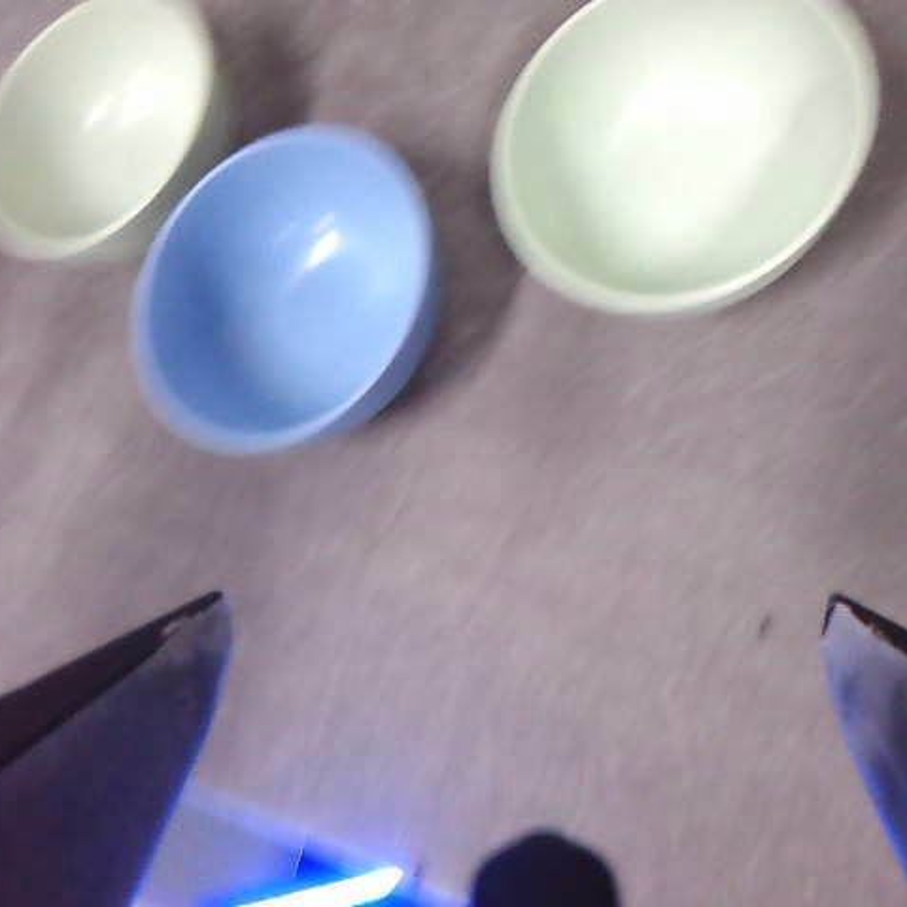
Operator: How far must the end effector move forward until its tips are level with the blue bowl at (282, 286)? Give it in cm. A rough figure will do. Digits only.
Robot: 30
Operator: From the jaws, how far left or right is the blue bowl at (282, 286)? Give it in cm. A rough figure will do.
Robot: 12 to the left
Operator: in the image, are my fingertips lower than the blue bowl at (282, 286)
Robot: yes
